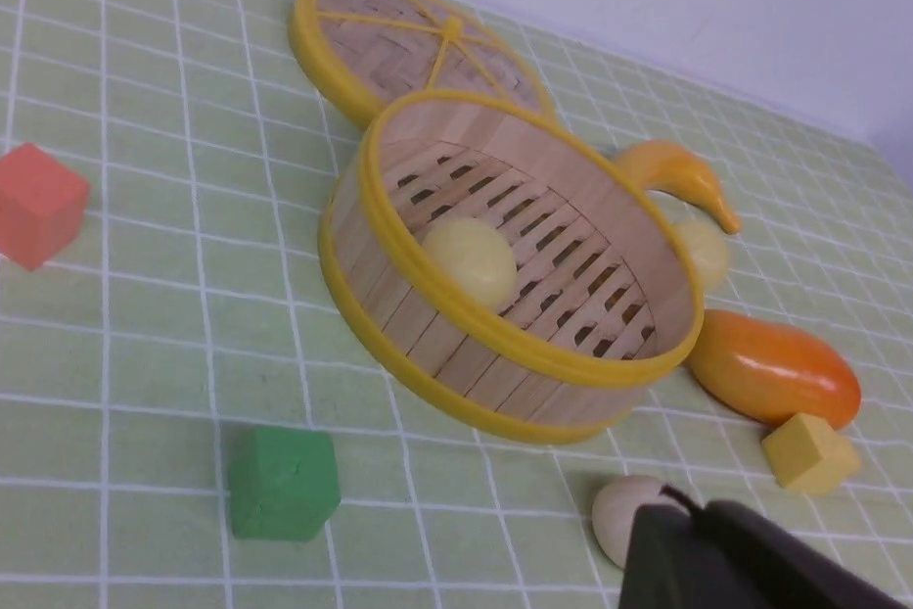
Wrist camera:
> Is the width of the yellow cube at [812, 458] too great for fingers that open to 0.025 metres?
yep
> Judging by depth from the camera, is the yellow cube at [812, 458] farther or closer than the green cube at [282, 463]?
farther
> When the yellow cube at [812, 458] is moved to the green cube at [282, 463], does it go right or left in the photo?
left
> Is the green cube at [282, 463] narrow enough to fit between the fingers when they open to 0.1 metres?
yep
